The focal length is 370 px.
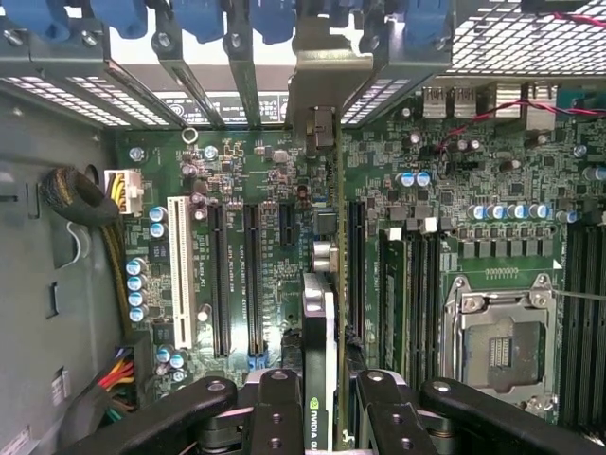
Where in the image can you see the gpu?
(320,313)

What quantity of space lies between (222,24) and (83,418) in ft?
0.55

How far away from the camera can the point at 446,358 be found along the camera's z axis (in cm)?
23.5

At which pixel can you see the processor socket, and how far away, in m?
[503, 347], 0.239 m

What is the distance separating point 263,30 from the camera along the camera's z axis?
10.0 centimetres

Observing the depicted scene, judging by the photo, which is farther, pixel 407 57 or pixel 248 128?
pixel 248 128

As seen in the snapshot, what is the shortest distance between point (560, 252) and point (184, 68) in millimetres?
245

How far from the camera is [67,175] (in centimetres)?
15.4

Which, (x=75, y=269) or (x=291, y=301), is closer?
(x=75, y=269)

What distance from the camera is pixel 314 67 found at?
0.11m

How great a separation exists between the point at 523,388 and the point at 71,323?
0.27 metres

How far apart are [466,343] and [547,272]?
2.77 inches

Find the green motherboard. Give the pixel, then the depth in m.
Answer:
(265, 190), 0.220 m

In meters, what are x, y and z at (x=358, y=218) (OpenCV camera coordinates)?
(0.033, -0.008, 0.218)

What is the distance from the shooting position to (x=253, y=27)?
99 mm

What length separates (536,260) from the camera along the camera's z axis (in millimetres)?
237

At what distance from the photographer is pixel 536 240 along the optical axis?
0.23 m

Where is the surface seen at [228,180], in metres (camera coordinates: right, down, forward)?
(-0.043, -0.030, 0.217)

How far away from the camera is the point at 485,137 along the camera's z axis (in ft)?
0.74

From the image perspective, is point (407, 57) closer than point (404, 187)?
Yes
